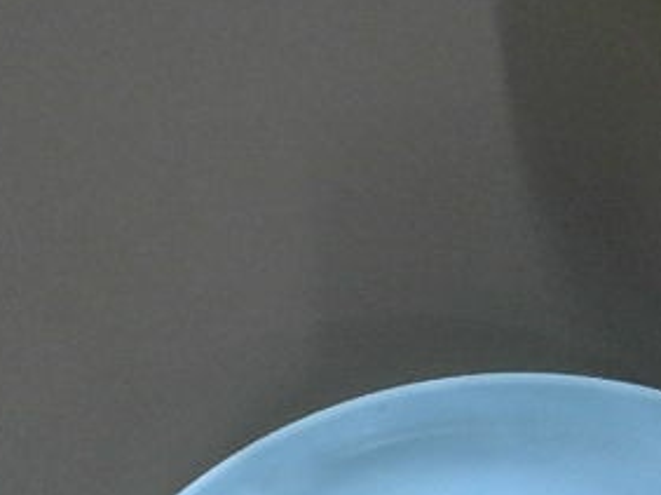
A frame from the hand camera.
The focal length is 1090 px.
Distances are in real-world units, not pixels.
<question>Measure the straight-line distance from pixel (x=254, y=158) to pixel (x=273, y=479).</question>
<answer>2.3 inches</answer>
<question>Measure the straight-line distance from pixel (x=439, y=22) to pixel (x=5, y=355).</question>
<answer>4.0 inches</answer>
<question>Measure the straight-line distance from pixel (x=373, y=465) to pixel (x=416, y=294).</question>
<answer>1.3 inches</answer>
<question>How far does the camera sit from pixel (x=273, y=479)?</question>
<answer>7.5 inches</answer>
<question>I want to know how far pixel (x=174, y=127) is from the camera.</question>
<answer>8.0 inches</answer>
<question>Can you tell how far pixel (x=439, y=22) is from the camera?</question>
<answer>8.2 inches</answer>
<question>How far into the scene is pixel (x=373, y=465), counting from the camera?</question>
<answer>7.8 inches</answer>
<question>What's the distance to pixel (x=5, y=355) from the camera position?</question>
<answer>7.8 inches</answer>
